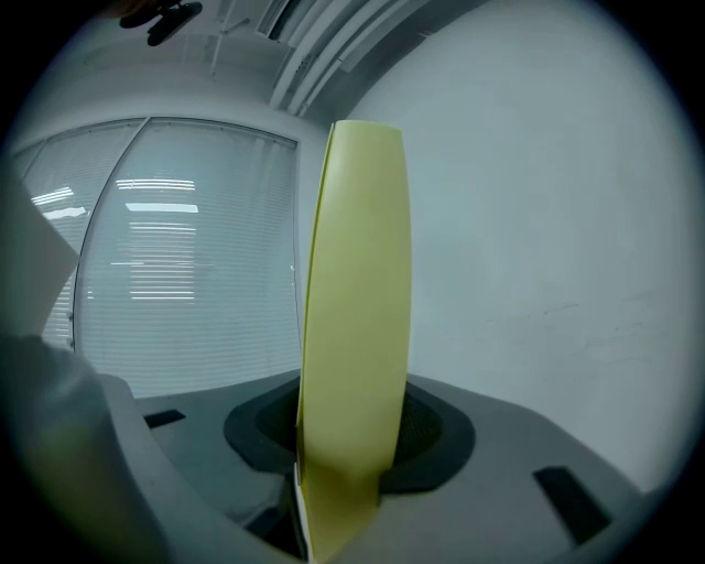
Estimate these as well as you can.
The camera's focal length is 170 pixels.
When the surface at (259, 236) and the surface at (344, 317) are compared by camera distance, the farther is the surface at (259, 236).
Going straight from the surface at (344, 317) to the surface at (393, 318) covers 2.2 cm.
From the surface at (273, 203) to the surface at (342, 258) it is 102.2 cm.
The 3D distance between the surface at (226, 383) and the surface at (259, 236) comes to 72.2 cm.
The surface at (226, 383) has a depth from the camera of 54.5 cm.
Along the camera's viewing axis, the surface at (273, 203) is 86.6 cm out.
